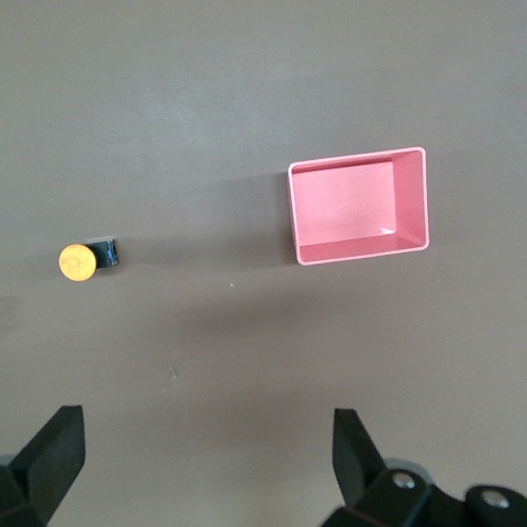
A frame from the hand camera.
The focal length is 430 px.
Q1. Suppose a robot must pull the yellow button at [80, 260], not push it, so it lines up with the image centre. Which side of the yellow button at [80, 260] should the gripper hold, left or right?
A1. right

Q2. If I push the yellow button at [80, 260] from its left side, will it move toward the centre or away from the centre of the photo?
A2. toward the centre

